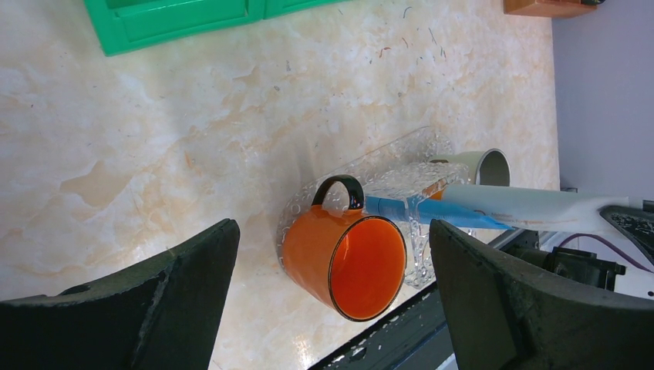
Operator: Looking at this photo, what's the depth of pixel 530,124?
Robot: Around 24.1 inches
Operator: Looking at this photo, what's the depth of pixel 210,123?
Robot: Around 11.1 inches
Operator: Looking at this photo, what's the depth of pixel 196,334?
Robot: Around 4.1 inches
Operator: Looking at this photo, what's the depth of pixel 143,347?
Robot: Around 3.0 inches
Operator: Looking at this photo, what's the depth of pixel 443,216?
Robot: Around 11.6 inches
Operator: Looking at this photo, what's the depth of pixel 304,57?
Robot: Around 13.0 inches
